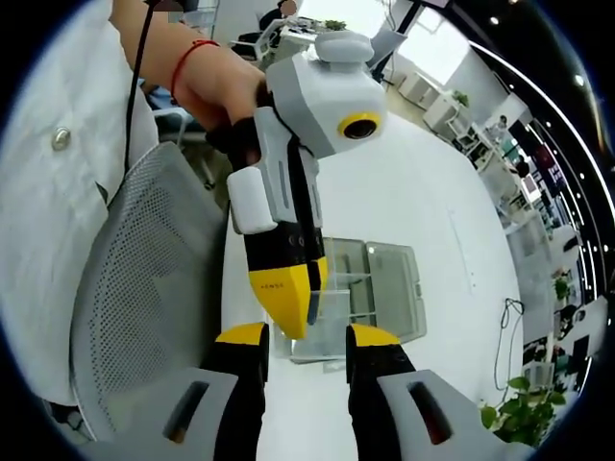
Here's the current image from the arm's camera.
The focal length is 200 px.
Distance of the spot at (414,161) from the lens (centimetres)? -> 54.8 centimetres
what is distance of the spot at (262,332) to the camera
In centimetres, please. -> 9.5 centimetres
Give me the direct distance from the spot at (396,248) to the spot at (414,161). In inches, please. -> 15.2 inches
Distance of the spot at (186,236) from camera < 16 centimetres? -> no
